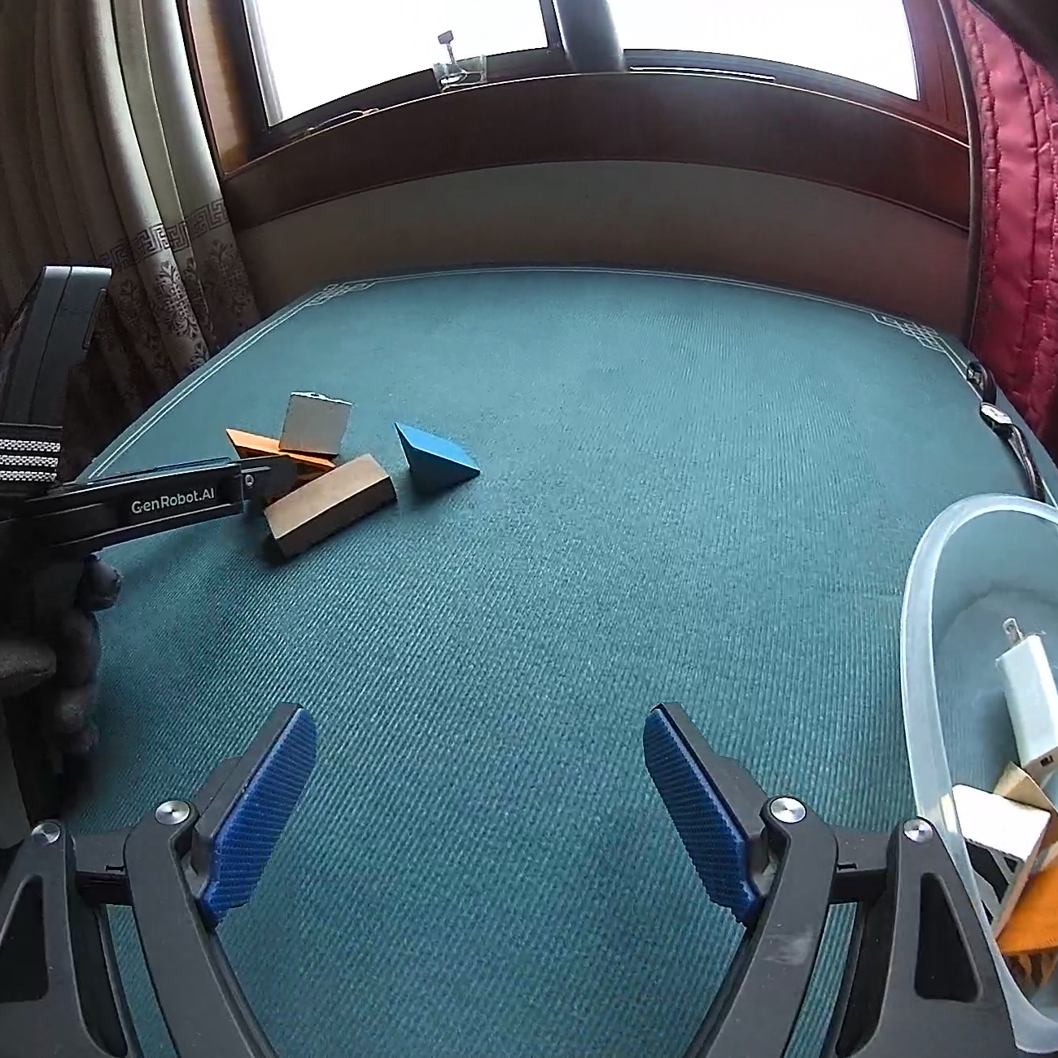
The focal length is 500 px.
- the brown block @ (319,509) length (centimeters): 5.9
